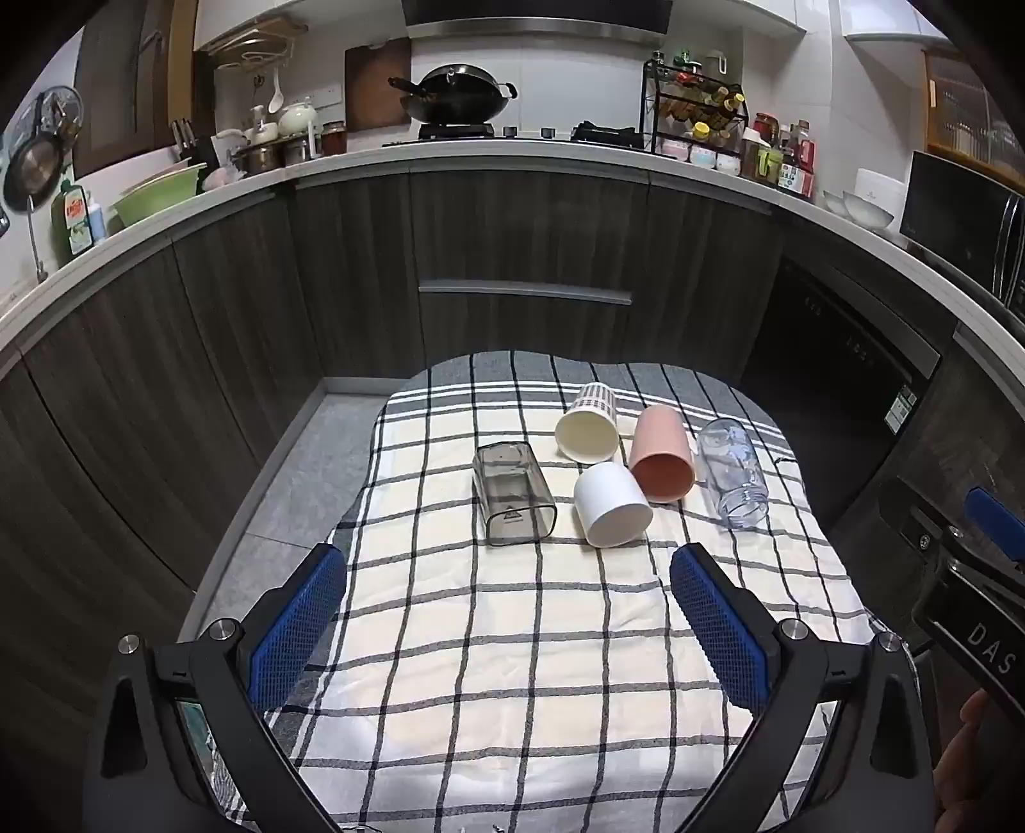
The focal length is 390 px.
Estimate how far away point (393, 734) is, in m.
0.23
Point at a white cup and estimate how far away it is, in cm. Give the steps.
Location: (614, 510)
Edges: (580, 519), (640, 489)
Apparent size = sqrt((640 - 580)**2 + (519 - 489)**2) = 67 px
Actual size ~ 6.3 cm
Depth = focal length * actual size / apparent size = 390 * 6.3 / 67 = 36.7 cm
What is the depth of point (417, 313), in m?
1.08
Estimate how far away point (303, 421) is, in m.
1.17
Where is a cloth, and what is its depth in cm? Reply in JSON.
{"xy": [524, 687], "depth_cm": 27.0}
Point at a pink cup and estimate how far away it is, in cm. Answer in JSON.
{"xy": [660, 452], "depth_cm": 37.9}
